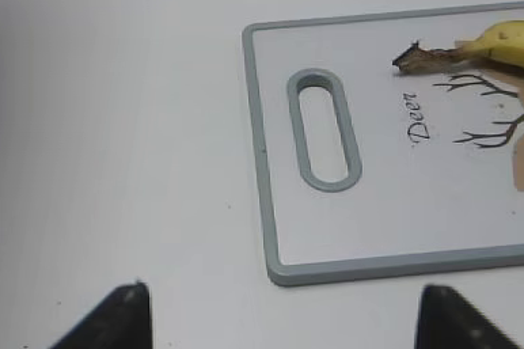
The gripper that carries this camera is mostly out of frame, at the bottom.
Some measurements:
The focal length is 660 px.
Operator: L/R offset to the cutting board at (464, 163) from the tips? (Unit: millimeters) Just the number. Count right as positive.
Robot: 120
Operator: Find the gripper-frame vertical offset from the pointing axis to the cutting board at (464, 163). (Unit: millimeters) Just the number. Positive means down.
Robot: 81
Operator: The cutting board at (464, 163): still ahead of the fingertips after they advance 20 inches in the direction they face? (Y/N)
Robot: N
